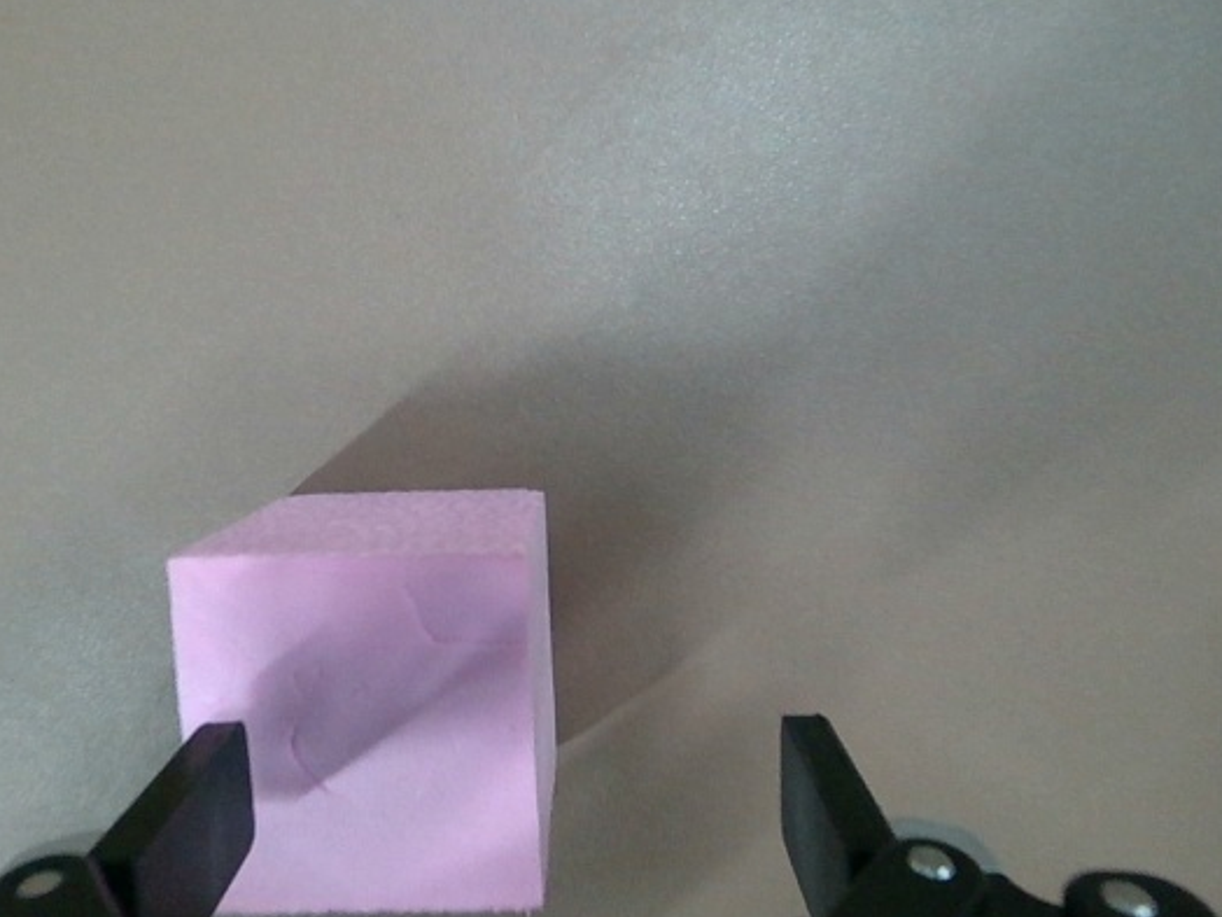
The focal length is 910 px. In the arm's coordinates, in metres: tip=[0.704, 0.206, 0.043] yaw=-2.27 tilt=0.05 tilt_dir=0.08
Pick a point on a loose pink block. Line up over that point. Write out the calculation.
Loose pink block: at (369, 715)
Going straight down, the gripper lands at: (518, 731)
Gap right in the picture ~ -0.024 m
Gap up in the picture ~ 0.007 m
Picture right, in the arm's axes = (cos(yaw), sin(yaw)) = (cos(-2.27), sin(-2.27)) = (-0.644, -0.765)
Picture up, in the arm's axes = (-sin(yaw), cos(yaw)) = (0.765, -0.644)
Move = gap right * picture right + gap up * picture up = -0.024 * (-0.644, -0.765) + 0.007 * (0.765, -0.644) = (0.021, 0.014) m
Target = tip + move = (0.704, 0.206) + (0.021, 0.014) = (0.725, 0.220) m
Distance to move = sqrt(0.021**2 + 0.014**2) = 0.025 m
Lined up to begin with (within 0.02 m)? 0.025 >= 0.02, so no
